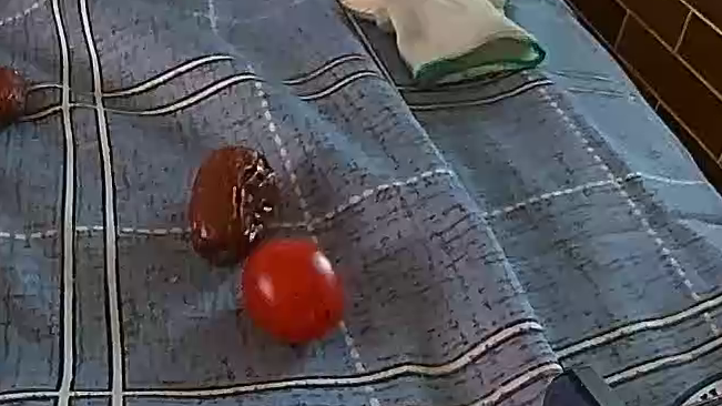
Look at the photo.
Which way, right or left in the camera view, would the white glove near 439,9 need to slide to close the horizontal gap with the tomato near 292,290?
left

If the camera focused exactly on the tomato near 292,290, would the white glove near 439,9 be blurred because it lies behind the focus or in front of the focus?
behind the focus

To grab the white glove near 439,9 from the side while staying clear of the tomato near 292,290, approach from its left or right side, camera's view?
right

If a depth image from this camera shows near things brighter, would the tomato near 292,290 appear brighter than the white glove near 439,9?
yes

